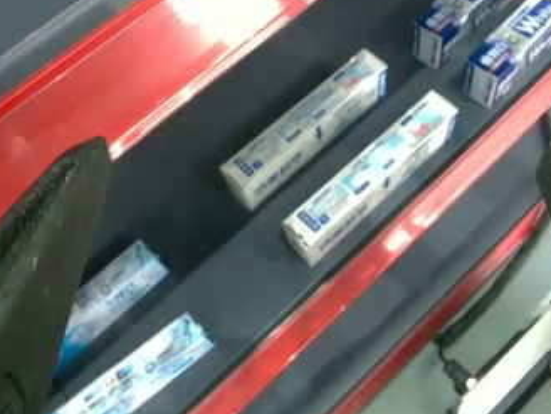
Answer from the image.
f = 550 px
From the viewpoint of this photo, the point at (x=215, y=260) is 60cm away.
From the viewpoint of this photo, the point at (x=207, y=27) is 21cm away.
From the viewpoint of this photo, the point at (x=323, y=68) is 68cm away.
From the viewpoint of this photo, the point at (x=437, y=110) is 59cm away.
From the viewpoint of this photo, the point at (x=365, y=148) is 63cm away.
From the viewpoint of this photo, the point at (x=446, y=95) is 65cm away.
Measured from the camera, the point at (x=0, y=359) is 8cm away.
The distance of the point at (x=0, y=359) from the point at (x=437, y=110) is about 57cm.
